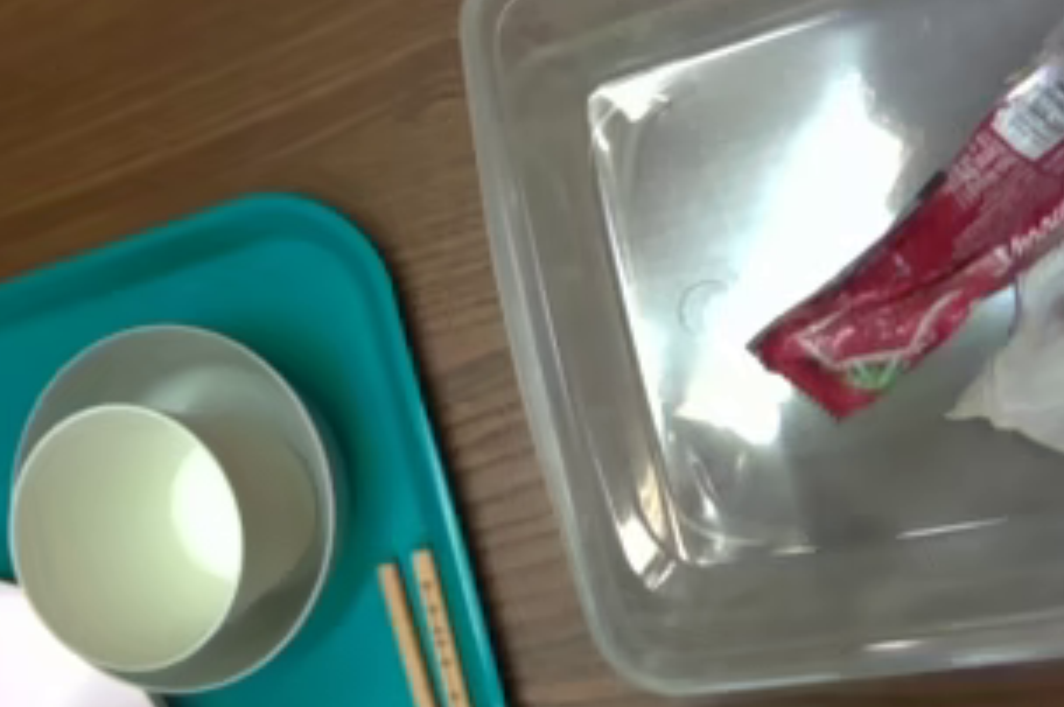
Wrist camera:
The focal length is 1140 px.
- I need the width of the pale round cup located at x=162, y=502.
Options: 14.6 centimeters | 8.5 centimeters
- 8.5 centimeters
